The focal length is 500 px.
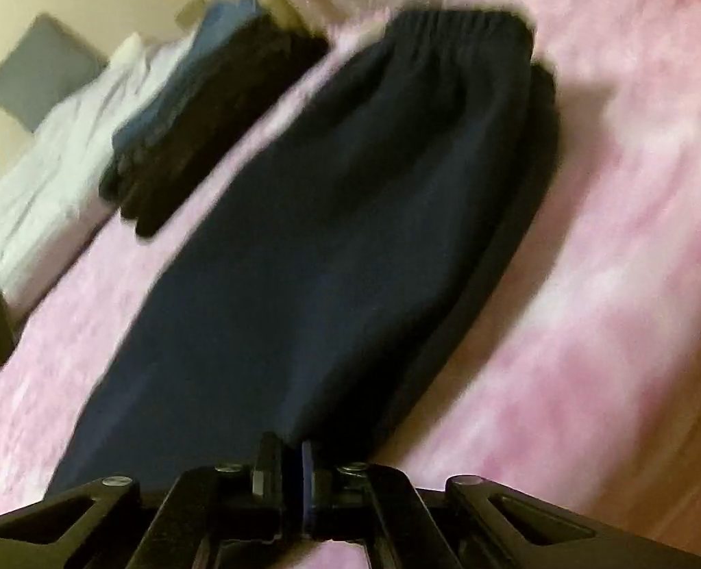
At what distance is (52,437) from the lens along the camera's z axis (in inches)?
15.35

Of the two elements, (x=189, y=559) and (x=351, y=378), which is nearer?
(x=189, y=559)

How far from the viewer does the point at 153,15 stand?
5.650 feet

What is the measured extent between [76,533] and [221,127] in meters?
0.546

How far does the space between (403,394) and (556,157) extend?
13.0cm

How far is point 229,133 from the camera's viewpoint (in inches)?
21.73

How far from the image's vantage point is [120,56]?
1.622 meters

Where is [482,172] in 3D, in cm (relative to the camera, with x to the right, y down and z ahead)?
(5.4, -4.5, 19.9)

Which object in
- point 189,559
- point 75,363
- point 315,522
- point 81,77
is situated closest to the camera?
point 189,559

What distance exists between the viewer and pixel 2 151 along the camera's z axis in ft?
5.235

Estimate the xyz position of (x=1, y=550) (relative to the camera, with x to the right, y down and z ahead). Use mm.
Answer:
(-46, 36, 50)

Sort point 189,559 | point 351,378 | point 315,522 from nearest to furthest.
point 189,559
point 315,522
point 351,378

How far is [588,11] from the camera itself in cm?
26.2

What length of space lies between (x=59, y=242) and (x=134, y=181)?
15.29 inches

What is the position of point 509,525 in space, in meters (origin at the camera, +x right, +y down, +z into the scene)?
(0.025, 0.036, 0.069)

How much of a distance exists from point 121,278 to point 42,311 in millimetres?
342

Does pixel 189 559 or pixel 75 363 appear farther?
pixel 75 363

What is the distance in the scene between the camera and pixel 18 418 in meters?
0.489

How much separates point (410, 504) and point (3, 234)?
1.431m

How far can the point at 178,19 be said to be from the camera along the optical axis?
1778 mm

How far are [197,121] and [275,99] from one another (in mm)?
92

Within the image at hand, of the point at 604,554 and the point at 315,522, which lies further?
the point at 315,522

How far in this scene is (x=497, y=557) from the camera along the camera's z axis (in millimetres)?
62
